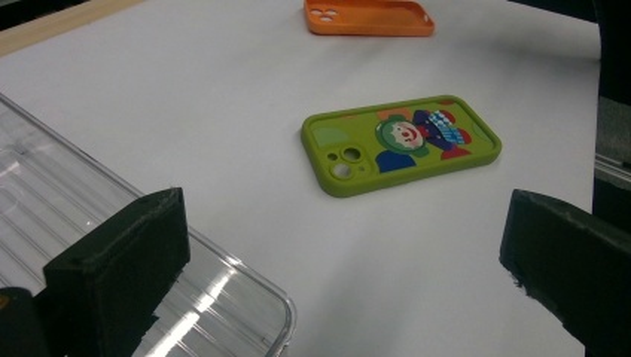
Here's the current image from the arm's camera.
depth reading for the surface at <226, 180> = 22.8 centimeters
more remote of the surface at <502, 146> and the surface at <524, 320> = the surface at <502, 146>
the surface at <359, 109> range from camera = 26.7 centimeters
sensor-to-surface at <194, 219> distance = 20.7 centimeters
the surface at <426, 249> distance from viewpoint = 20.6 centimeters
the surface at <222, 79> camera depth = 30.1 centimeters
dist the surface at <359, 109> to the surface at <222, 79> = 13.3 centimeters
